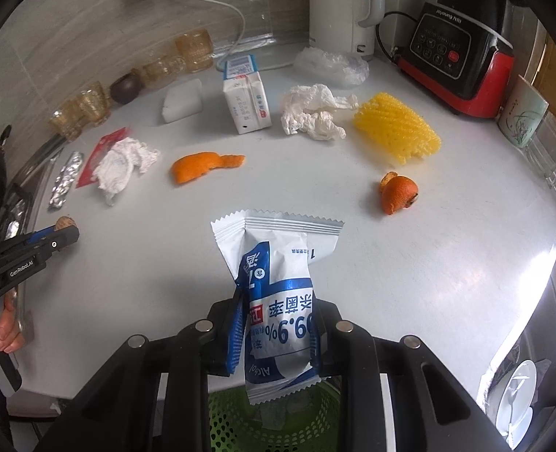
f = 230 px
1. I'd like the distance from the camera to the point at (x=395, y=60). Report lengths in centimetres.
34 centimetres
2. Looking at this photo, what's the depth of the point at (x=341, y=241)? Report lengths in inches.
7 inches
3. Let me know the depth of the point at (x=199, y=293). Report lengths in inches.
7 inches
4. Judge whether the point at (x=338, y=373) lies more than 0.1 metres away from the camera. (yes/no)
no
